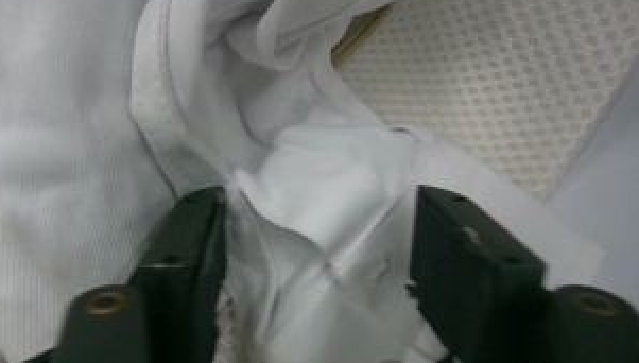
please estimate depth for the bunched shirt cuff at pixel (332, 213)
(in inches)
3.8 inches from the camera.
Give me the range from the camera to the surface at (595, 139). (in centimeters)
It's roughly 15.0 centimeters from the lens.
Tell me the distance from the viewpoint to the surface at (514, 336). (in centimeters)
The camera is 7.1 centimeters from the surface at (514, 336).
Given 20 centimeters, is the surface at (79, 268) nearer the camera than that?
Yep
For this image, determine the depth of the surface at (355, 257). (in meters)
It's about 0.094 meters away.
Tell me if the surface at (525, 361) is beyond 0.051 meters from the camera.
Yep
